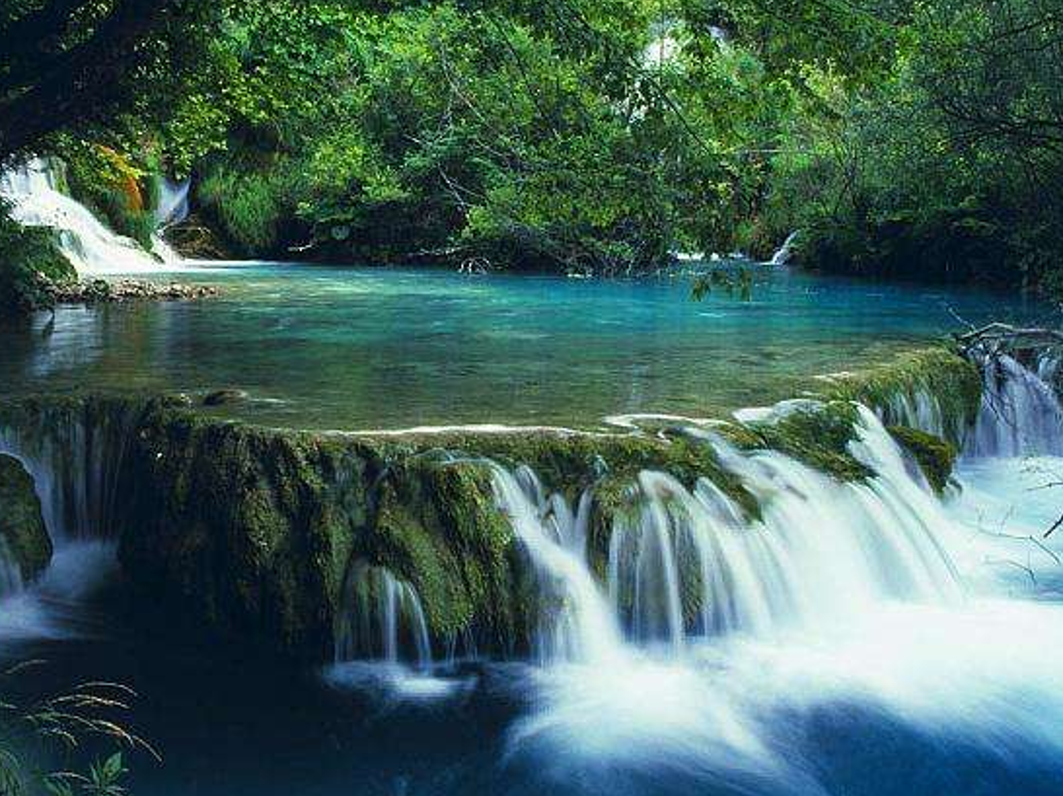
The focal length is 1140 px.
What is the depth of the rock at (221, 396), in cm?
771.1
